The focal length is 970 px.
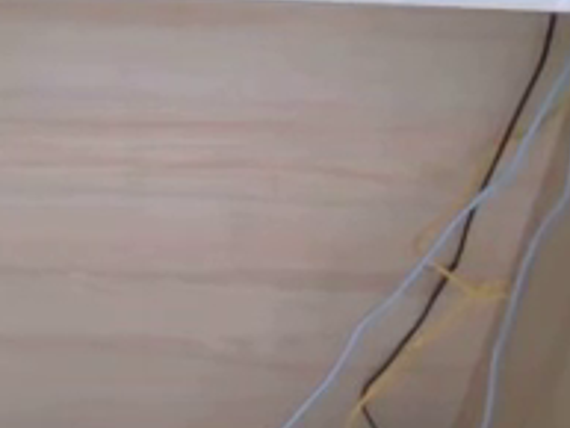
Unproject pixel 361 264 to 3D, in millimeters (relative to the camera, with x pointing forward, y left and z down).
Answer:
(1091, -85, 56)

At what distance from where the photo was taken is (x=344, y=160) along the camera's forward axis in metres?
0.999

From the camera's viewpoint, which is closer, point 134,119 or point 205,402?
point 134,119

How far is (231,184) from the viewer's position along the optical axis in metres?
1.013

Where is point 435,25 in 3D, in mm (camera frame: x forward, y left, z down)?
(912, -134, -164)

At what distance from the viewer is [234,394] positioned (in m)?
1.233

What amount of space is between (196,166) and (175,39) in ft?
0.464

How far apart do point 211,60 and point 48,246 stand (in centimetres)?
28.5

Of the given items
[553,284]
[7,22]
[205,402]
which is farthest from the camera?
[205,402]

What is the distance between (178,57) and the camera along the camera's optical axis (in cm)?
91.5

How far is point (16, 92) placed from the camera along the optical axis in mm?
931

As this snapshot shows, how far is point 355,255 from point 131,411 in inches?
14.89

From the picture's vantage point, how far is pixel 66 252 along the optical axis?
1062mm

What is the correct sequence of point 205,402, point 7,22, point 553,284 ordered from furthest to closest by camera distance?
point 205,402 → point 553,284 → point 7,22

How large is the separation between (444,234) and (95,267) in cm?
37.3

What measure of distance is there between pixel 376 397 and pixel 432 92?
0.450 metres

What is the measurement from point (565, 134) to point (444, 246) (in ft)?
0.605

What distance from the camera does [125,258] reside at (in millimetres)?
1069

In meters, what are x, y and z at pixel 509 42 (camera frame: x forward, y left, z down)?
(0.921, -0.201, -0.150)

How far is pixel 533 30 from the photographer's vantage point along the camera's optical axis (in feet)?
3.018

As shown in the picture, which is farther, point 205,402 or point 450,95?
point 205,402

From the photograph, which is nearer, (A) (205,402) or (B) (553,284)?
(B) (553,284)

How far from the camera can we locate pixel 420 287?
3.666 ft
